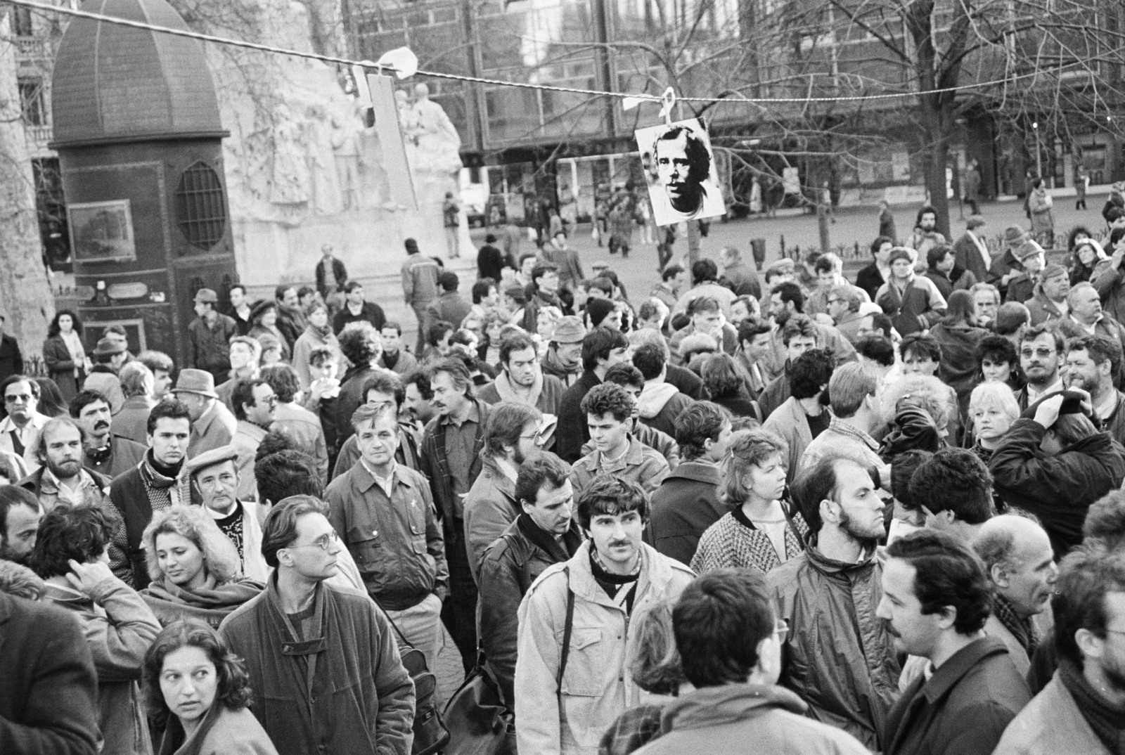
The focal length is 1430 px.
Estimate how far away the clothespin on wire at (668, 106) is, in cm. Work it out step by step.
Edge pixels: (673, 88), (665, 125)
True span ≈ 27.5 cm
Apparent span = sqrt((673 - 665)^2 + (125 - 88)^2) = 38 px
Depth = focal length * true span / apparent span = 1430 * 27.5 / 38 = 1034.9 cm
